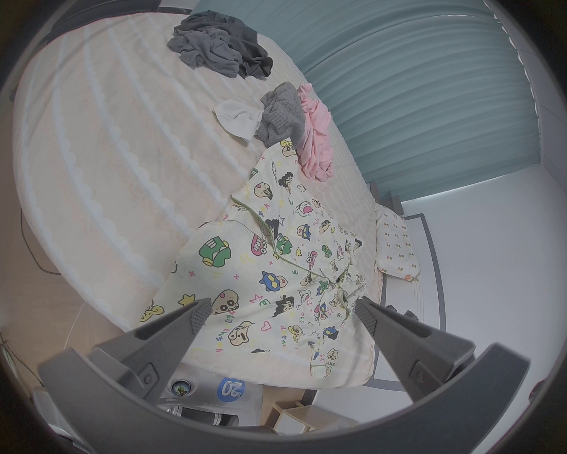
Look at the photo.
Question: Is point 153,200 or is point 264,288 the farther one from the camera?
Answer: point 264,288

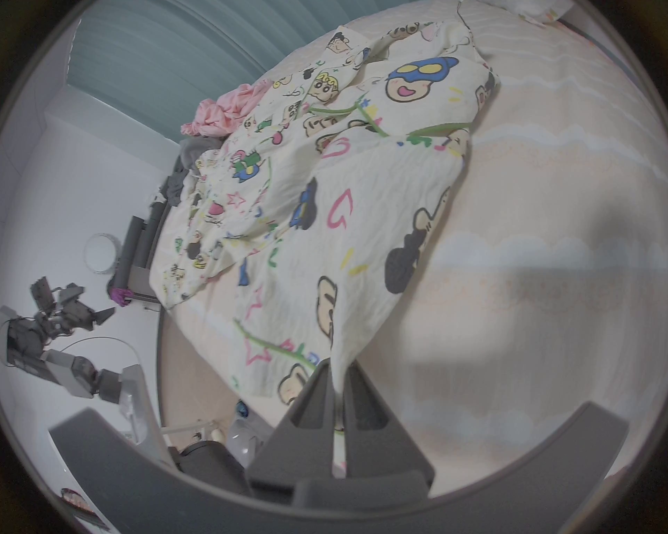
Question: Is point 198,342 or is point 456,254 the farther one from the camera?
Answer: point 198,342

